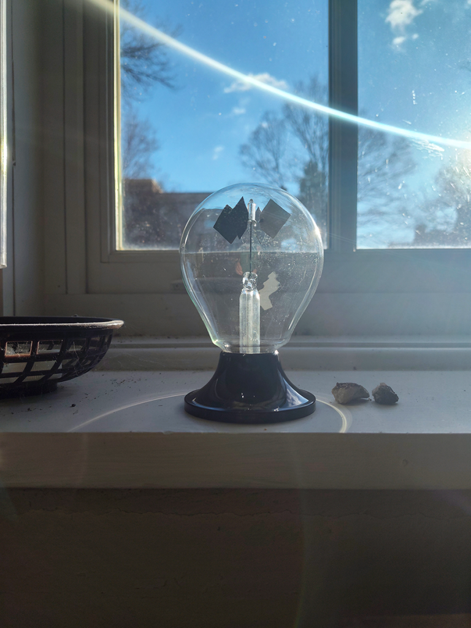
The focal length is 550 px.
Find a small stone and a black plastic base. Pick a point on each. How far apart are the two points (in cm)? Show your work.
Small stone: at (348, 392), depth ≈ 29.8 cm
Black plastic base: at (250, 392), depth ≈ 27.9 cm
Difference in the image plane ≈ 5.4 cm
Depth difference = 29.8 - 27.9 = 1.9 cm
Distance = √(difference in the image plane² + depth difference²) = √(5.4² + 1.9²) = 5.7 cm
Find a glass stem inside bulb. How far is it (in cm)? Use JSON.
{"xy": [249, 314], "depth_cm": 30.3}
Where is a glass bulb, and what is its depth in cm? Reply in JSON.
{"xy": [251, 265], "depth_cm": 29.9}
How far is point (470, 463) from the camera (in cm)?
24.8
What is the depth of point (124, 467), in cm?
25.3
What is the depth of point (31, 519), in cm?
28.7
